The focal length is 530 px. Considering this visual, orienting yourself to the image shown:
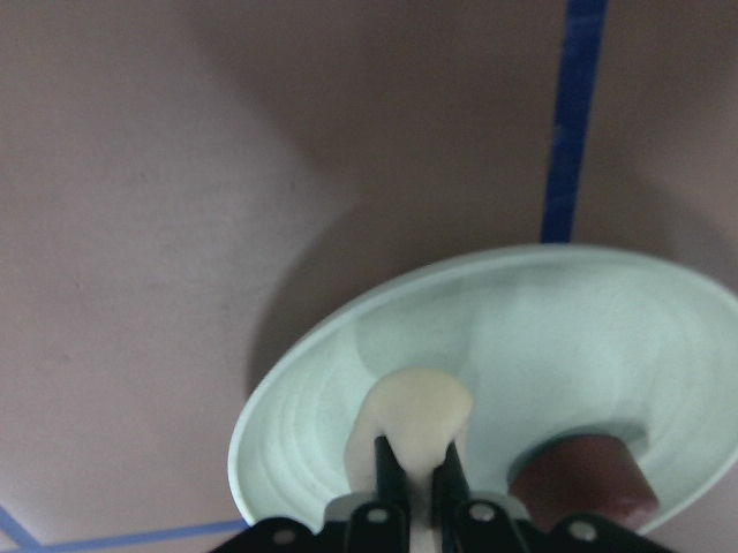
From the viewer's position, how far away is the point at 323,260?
16.6cm

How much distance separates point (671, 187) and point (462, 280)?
0.068m

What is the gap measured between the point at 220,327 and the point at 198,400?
3.9cm

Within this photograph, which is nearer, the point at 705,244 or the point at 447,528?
the point at 447,528

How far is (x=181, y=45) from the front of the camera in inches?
4.87

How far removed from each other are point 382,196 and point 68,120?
8.3 cm

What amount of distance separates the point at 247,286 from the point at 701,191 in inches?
5.65

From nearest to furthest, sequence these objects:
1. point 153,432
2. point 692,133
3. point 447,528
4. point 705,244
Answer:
point 447,528, point 692,133, point 705,244, point 153,432

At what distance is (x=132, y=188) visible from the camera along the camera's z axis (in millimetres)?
145

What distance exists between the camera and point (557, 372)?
0.673 feet

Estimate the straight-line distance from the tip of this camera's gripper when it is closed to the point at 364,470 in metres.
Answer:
0.015

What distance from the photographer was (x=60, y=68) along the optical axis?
12.4 cm

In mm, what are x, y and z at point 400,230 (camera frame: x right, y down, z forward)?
(8, -13, 161)

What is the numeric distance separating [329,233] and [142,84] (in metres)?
0.062

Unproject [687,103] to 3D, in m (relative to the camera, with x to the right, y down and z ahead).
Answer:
(0.085, -0.047, 0.144)

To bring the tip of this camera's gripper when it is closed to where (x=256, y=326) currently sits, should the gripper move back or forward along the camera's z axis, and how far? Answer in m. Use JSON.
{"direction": "forward", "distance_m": 0.019}

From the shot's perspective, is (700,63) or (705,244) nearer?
(700,63)

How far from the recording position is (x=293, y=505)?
226 millimetres

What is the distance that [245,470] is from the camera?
19.2 centimetres

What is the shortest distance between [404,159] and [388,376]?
70 millimetres

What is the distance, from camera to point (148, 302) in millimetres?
170

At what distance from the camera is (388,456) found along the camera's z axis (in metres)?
0.143

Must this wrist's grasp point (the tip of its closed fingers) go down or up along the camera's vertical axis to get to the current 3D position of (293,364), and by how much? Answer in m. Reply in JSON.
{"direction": "up", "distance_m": 0.031}

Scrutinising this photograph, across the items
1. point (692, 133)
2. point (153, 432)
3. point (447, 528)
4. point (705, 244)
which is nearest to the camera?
point (447, 528)

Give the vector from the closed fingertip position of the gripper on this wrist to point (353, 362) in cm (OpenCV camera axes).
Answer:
(-1.9, -2.7, 3.0)

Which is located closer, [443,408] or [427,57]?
[427,57]

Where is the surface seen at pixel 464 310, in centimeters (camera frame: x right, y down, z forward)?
(3.0, 1.2, 18.0)
